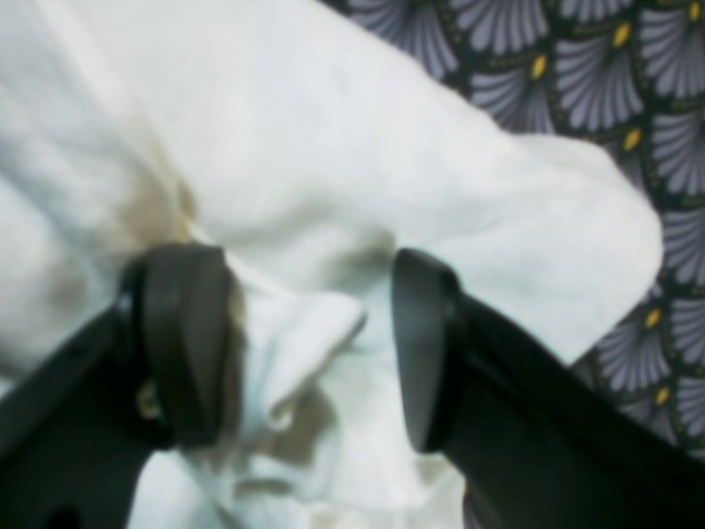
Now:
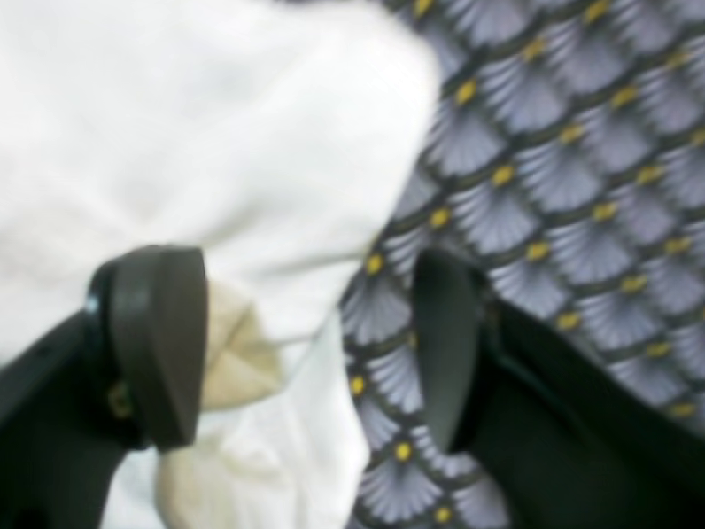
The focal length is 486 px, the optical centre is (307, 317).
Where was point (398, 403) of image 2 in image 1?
hidden
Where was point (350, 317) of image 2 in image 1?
hidden
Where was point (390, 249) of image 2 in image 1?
hidden
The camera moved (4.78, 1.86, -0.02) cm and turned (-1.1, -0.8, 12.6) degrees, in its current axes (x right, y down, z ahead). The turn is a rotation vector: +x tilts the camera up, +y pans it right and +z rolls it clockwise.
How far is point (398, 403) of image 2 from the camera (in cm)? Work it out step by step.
Same point in image 1: hidden, so can't triangulate
Estimated depth ~ 16.1 cm
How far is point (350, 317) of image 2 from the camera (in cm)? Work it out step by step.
Same point in image 1: hidden, so can't triangulate
Estimated depth ~ 15.1 cm
